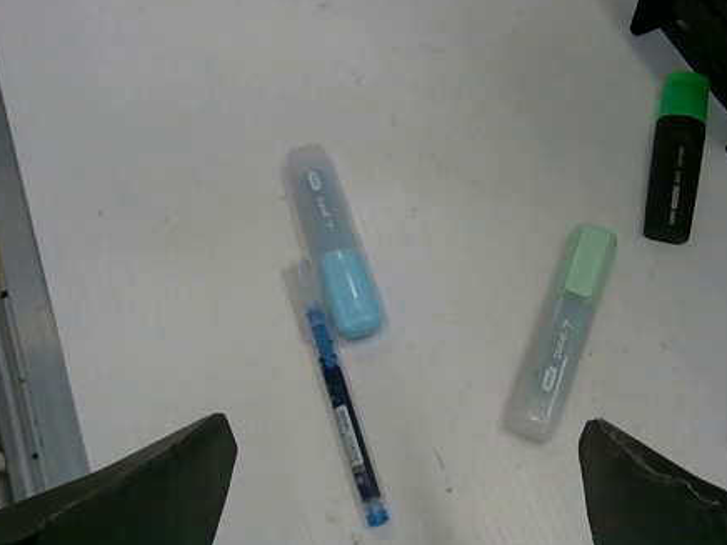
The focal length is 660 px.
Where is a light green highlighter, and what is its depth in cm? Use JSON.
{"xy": [537, 404], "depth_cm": 30.6}
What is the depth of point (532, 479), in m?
0.31
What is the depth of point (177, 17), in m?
0.41
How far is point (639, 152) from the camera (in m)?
0.37
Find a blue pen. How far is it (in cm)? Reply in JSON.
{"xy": [300, 274], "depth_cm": 34.6}
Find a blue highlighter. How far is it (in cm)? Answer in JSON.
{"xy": [349, 285], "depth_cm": 32.4}
